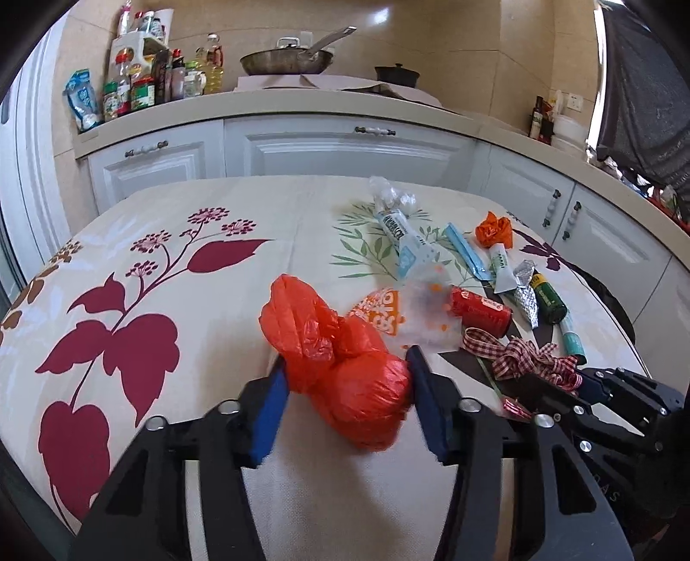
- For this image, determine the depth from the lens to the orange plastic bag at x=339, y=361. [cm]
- 11.1 centimeters
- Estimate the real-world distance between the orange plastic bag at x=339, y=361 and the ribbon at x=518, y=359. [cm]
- 11.6 centimeters
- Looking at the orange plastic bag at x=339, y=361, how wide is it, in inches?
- 1.7 inches
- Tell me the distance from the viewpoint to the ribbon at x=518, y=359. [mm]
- 138 millimeters
